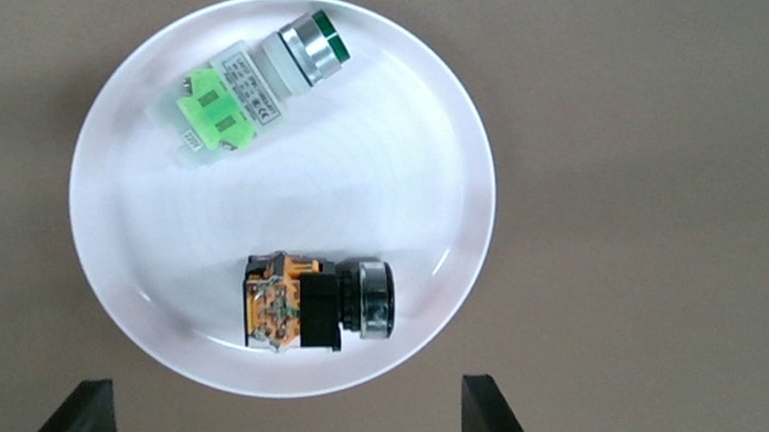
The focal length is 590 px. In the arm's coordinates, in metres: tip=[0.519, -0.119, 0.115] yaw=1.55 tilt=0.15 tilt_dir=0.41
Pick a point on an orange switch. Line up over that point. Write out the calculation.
Orange switch: at (319, 301)
Spot straight below the gripper: (284, 236)
Gap right in the image: about 0.014 m
Gap up in the image: about -0.021 m
Image right, in the arm's axes = (cos(yaw), sin(yaw)) = (cos(1.55), sin(1.55)) = (0.021, 1.000)
Image up, in the arm's axes = (-sin(yaw), cos(yaw)) = (-1.000, 0.021)
Move = gap right * image right + gap up * image up = 0.014 * (0.021, 1.000) + (-0.021) * (-1.000, 0.021) = (0.021, 0.014) m
Goal = tip + move = (0.519, -0.119) + (0.021, 0.014) = (0.540, -0.105) m
Distance to move = sqrt(0.021^2 + 0.014^2) = 0.025 m
Lined up to begin with (within 0.02 m)? 0.025 >= 0.02, so no
